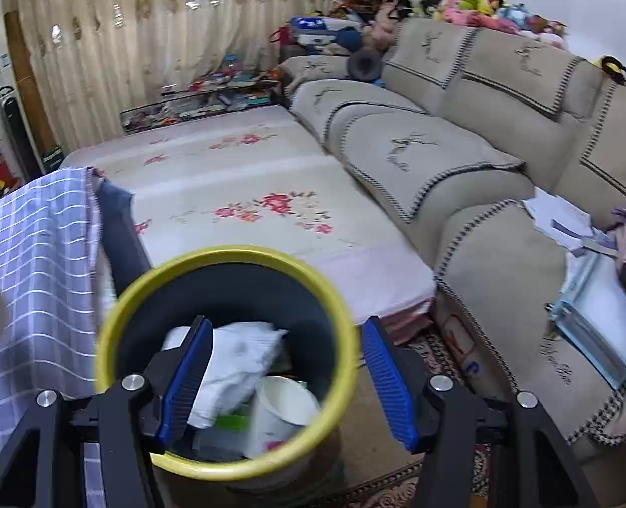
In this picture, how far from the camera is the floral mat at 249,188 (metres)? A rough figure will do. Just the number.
1.3
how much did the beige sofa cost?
can't tell from the photo
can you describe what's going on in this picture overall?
it's a living room seen from a gripper, with its two blue-padded fingers in front of a round bin that has some trash in it. behind that there's a low surface covered with a pale floral cloth, and a big beige sofa runs along the right side. stuffed toys are piled up along the top of the sofa, and patterned curtains hang at the back.
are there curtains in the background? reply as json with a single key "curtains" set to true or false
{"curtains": true}
